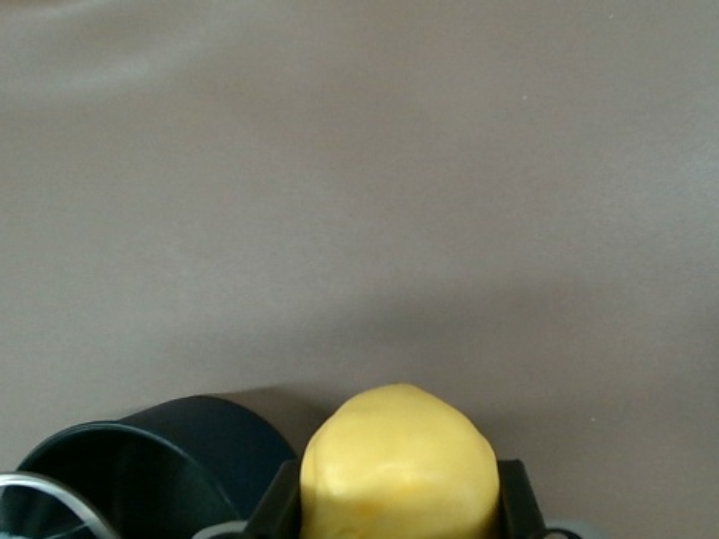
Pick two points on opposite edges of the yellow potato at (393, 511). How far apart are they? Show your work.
Physical size ≈ 4.4 cm
Edge pixels: (303, 511), (497, 511)
Size in pixels = 497 − 303 = 194 px
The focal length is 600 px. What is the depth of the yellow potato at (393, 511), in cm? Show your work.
Distance from the camera = focal length × physical size / size in pixels = 600 × 4.4 / 194 = 13.6 cm
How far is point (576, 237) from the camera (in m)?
0.34
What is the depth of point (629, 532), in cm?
33.5
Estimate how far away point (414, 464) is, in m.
0.13
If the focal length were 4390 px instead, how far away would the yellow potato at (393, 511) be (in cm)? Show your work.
Distance from the camera = focal length × physical size / size in pixels = 4390 × 4.4 / 194 = 99.6 cm
